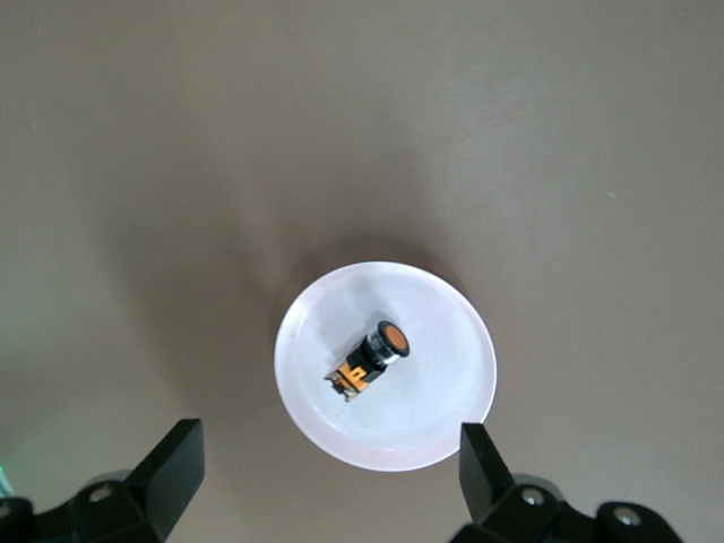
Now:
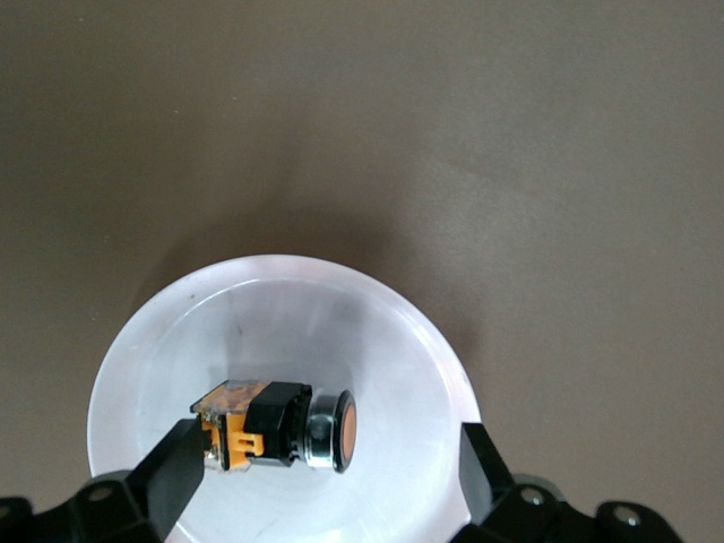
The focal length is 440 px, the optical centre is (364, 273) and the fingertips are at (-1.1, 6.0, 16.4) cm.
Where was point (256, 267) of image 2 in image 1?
[304, 300]
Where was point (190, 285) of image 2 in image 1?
[286, 330]
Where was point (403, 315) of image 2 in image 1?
[383, 268]
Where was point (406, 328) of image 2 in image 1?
[390, 273]
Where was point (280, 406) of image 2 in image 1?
[357, 349]
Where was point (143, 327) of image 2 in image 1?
[285, 363]
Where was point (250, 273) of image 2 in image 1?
[305, 304]
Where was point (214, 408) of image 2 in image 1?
[334, 371]
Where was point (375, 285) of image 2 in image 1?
[359, 266]
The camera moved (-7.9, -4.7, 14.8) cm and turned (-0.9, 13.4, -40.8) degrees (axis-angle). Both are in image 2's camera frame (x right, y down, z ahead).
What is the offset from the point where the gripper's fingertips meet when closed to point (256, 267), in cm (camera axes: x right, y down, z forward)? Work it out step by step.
Same point in image 1: (304, 300)
Lens distortion: small
Without the rotation = (304, 300) rotated by (0.9, -13.4, 40.8) degrees = (202, 210)
Parallax in y = 210 - 267 = -57 px
Pixels from centre = 210 - 273 = -63 px
Depth = (focal length × move down - pixels from centre × move ahead) / parallax = (440 × (-4.7) - (-63) × 14.8) / (-57) = (-2068 - (-932.4)) / (-57) = -1135.6 / (-57) = 19.9 cm
Right of the camera = (x - centre x) × depth / focal length = (256 - 364) × 19.9 / 440 = -4.9 cm
Down from the camera = (y - centre y) × depth / focal length = (267 - 273) × 19.9 / 440 = -0.3 cm
Offset = (right, down, depth) - fingertips = (-4.9, -0.3, 19.9) - (-1.1, 6.0, 16.4) = (-3.8, -6.3, 3.5) cm
Is that point where the fingertips would close? no
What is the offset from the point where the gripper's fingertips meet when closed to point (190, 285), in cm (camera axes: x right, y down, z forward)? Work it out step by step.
Same point in image 1: (286, 330)
Lens distortion: small
Without the rotation = (286, 330) rotated by (0.9, -13.4, 40.8) degrees = (164, 221)
Parallax in y = 221 - 285 = -64 px
Pixels from centre = 221 - 273 = -52 px
Depth = (focal length × move down - pixels from centre × move ahead) / parallax = (440 × (-4.7) - (-52) × 14.8) / (-64) = (-2068 - (-769.6)) / (-64) = -1298.4 / (-64) = 20.3 cm
Right of the camera = (x - centre x) × depth / focal length = (190 - 364) × 20.3 / 440 = -8.0 cm
Down from the camera = (y - centre y) × depth / focal length = (285 - 273) × 20.3 / 440 = 0.6 cm
Offset = (right, down, depth) - fingertips = (-8.0, 0.6, 20.3) - (-1.1, 6.0, 16.4) = (-6.9, -5.4, 3.9) cm
Is that point where the fingertips would close? no
